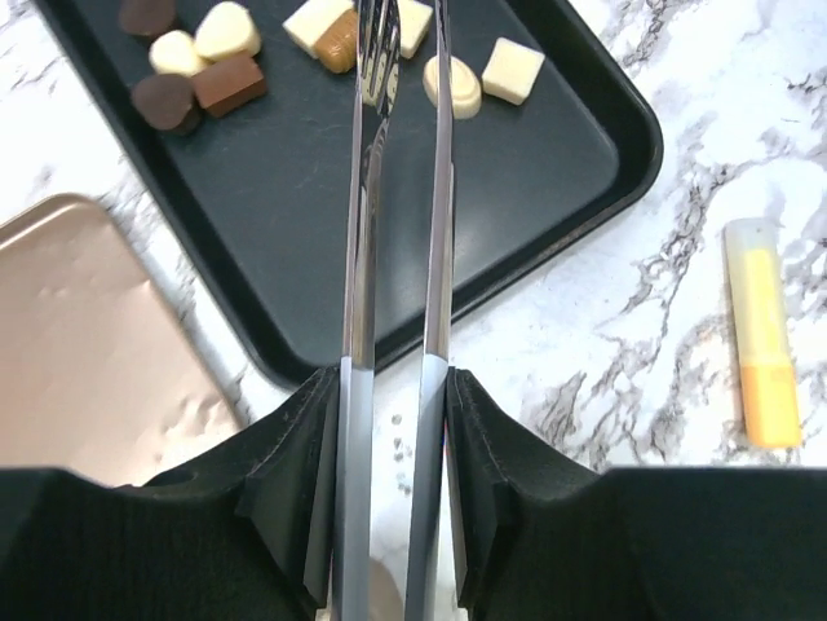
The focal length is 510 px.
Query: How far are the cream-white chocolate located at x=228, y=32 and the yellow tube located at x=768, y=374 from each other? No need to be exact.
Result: 336 mm
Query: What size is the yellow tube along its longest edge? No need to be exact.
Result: 118 mm
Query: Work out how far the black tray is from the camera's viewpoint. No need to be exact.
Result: 283 mm
